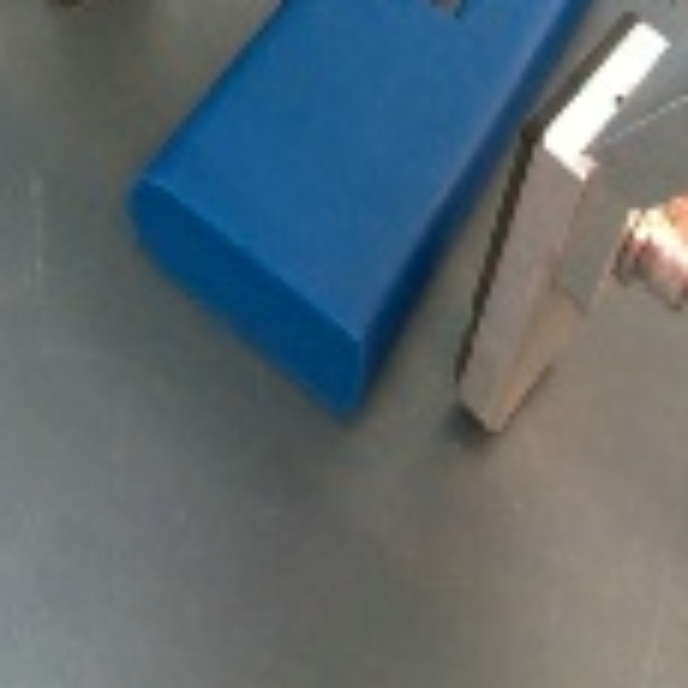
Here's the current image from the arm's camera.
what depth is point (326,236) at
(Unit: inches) 5.0in.
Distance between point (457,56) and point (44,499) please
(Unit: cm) 7.9cm.
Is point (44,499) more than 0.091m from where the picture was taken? Yes.
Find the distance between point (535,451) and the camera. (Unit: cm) 13.5cm.
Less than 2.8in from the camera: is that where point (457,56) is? No.
